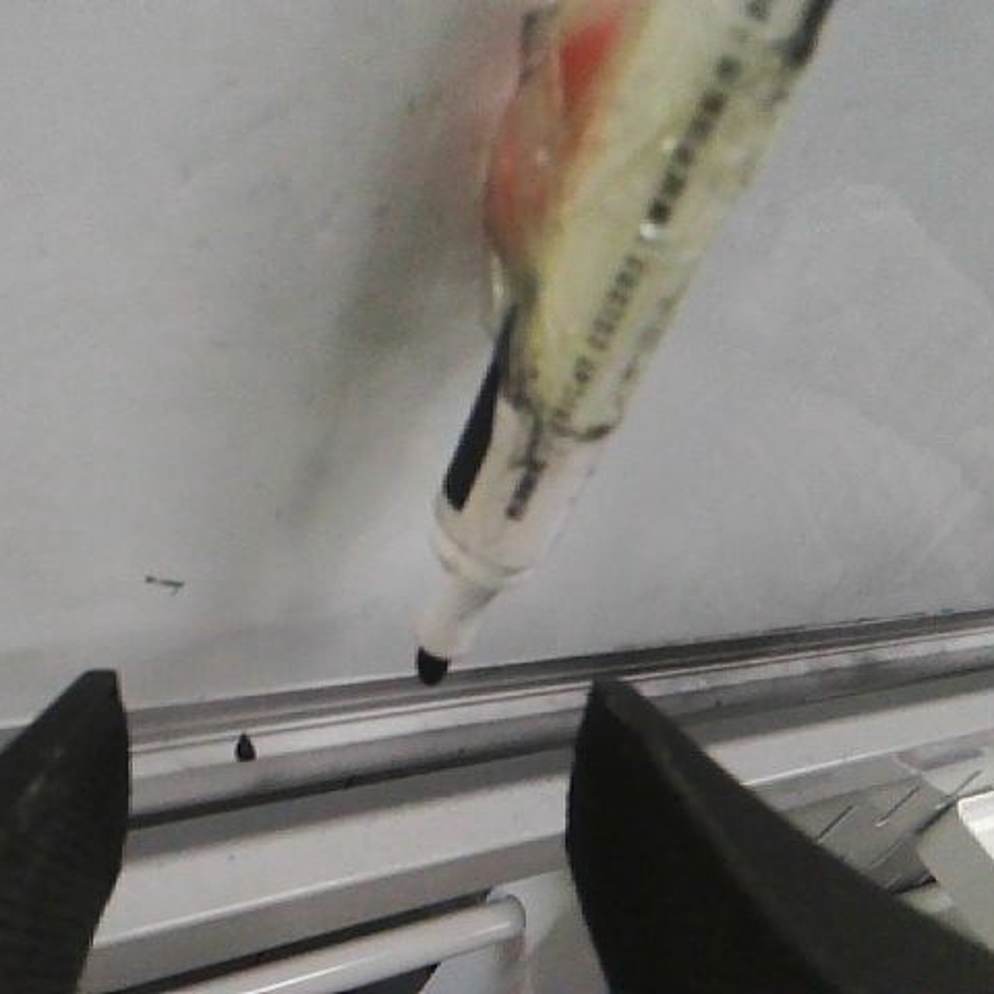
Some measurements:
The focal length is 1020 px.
Q1. In camera terms, does the TCP go up or down to point at the pen? Reply in plain English.
A1. I'd say up.

Q2. How far left or right of the fingertips is the pen? Reply in plain English.
A2. Should be 2 centimetres to the right.

Q3. What's the depth of the pen in this frame? Reply in plain English.
A3. I'd estimate 8 centimetres.

